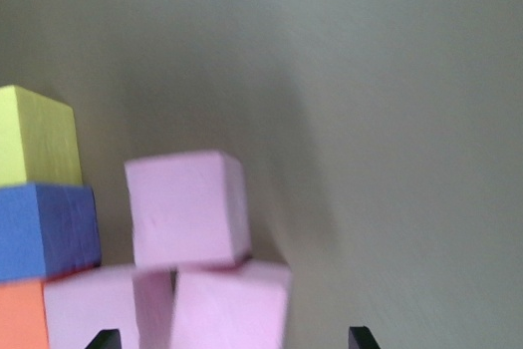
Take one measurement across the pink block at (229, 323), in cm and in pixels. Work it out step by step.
Real size ≈ 6.2 cm
Endpoints: (174, 316), (284, 330)
Size in pixels = √((284 - 174)² + (330 - 316)²) = 111 px
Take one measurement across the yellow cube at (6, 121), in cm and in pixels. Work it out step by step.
Real size ≈ 6.2 cm
Endpoints: (3, 87), (13, 184)
Size in pixels = √((13 - 3)² + (184 - 87)²) = 98 px
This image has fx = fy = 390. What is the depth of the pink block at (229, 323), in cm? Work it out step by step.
Distance = focal length · real size / size in pixels = 390 · 6.2 / 111 = 21.8 cm
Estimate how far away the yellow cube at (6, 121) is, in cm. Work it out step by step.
Distance = focal length · real size / size in pixels = 390 · 6.2 / 98 = 24.7 cm
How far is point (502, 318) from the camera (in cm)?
25.5
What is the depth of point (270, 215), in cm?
27.8
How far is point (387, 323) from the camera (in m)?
0.27
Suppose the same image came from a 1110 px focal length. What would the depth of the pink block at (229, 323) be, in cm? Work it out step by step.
Distance = focal length · real size / size in pixels = 1110 · 6.2 / 111 = 62.0 cm
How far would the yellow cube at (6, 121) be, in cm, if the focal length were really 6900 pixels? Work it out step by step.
Distance = focal length · real size / size in pixels = 6900 · 6.2 / 98 = 436.5 cm
